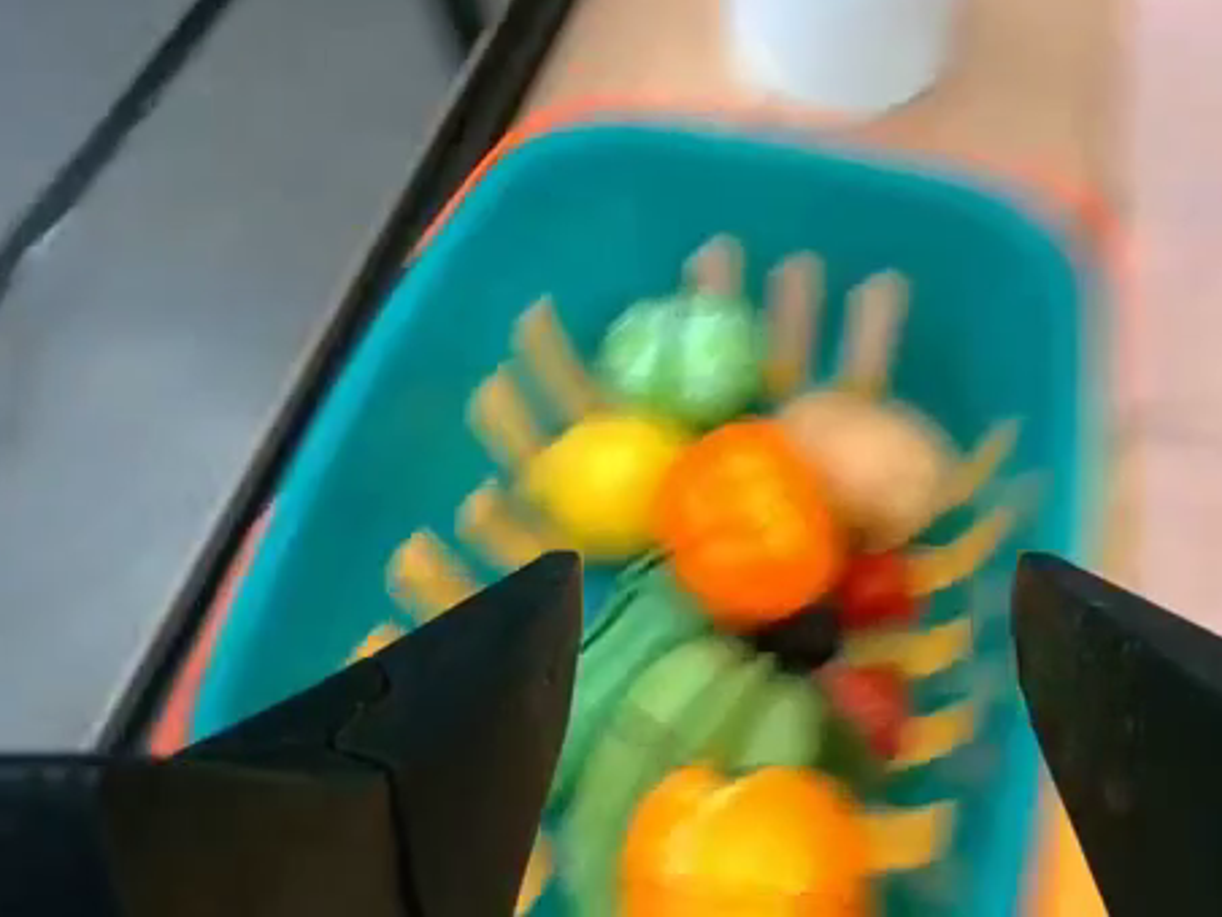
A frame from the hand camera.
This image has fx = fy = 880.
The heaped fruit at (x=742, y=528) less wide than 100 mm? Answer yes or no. Yes
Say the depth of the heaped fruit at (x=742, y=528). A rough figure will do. 21 cm
